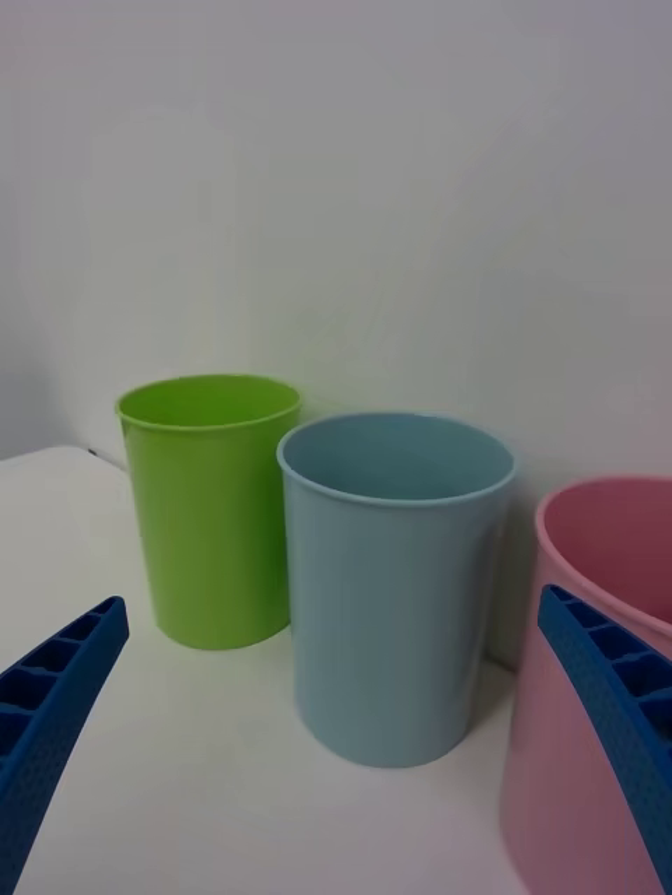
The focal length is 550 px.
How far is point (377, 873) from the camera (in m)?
0.34
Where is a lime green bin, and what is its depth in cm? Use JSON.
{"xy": [206, 480], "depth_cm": 44.0}
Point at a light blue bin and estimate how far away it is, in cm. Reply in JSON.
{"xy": [391, 551], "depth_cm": 32.8}
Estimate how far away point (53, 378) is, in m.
0.93
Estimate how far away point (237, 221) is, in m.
0.54
